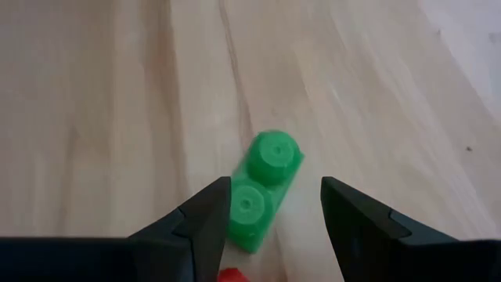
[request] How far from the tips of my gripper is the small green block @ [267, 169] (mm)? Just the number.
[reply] 21
